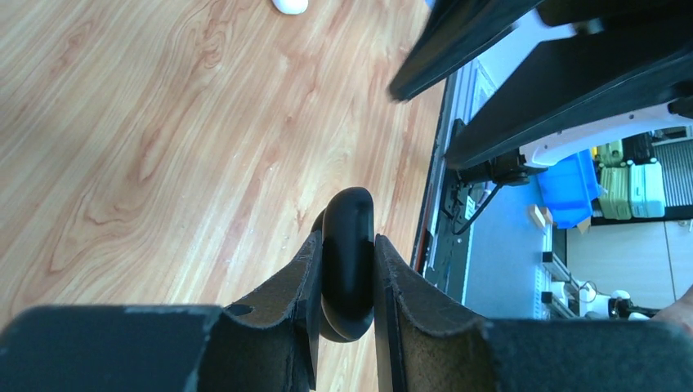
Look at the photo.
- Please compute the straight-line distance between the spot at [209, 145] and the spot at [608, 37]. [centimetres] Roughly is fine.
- 30 centimetres.
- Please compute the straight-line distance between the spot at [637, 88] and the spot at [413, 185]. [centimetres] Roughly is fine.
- 43 centimetres.
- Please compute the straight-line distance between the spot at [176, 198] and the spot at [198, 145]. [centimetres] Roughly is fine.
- 5 centimetres.
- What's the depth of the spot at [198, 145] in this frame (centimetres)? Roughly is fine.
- 32 centimetres.
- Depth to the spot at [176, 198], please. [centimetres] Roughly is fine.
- 30 centimetres.
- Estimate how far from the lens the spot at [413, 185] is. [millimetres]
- 552 millimetres.
